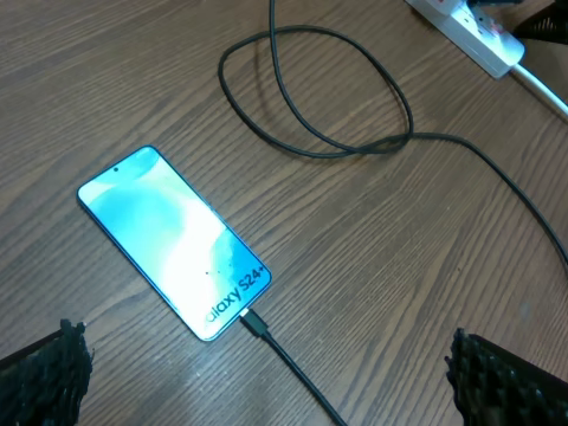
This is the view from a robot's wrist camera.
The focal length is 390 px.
Operator: Along the gripper's pointing direction, would the phone at (199,265) lie beyond a 10 inches advance?
[1] No
[2] Yes
Robot: 1
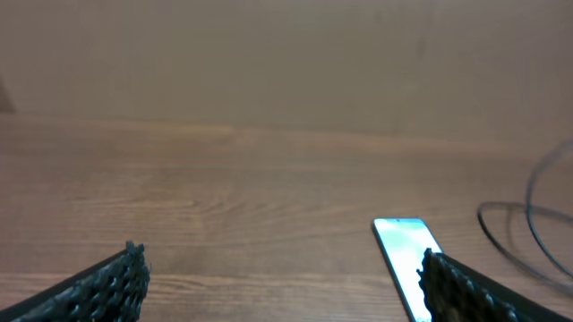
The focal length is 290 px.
Operator: Along the gripper's pointing direction, would the phone at (405,236) lie beyond a 6 inches advance?
[1] Yes
[2] No
Robot: 1
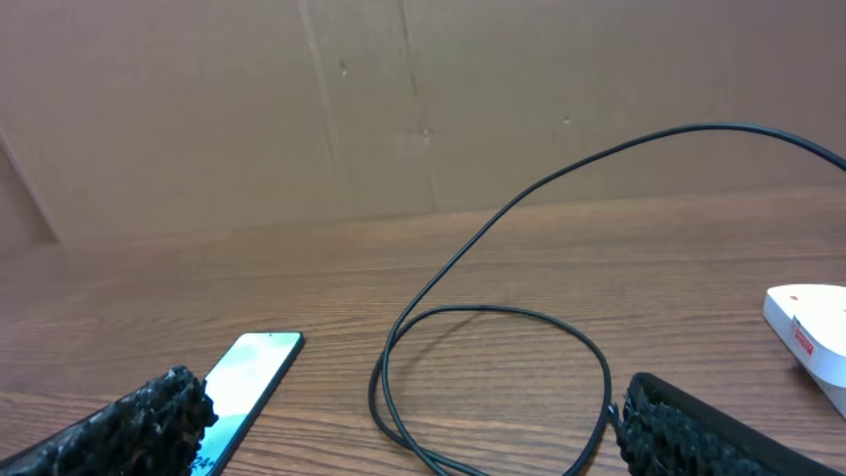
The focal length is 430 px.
Operator: Along the gripper's pointing direction, would the phone at (245,376) lie beyond a 11 inches advance?
[1] Yes
[2] No
Robot: 2
